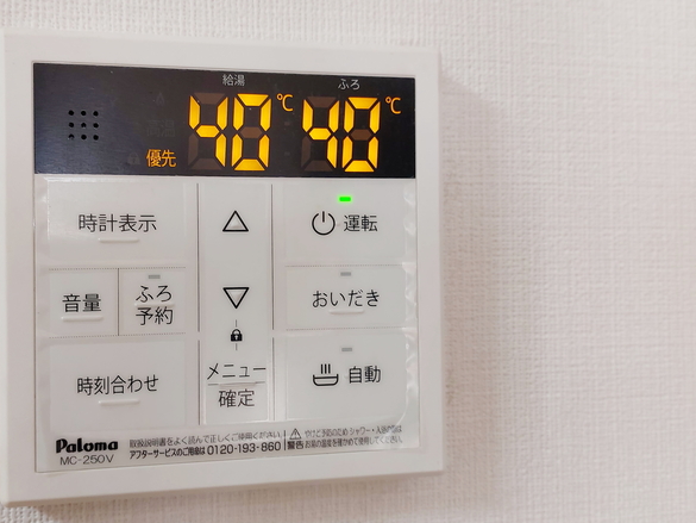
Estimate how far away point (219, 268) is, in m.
0.210
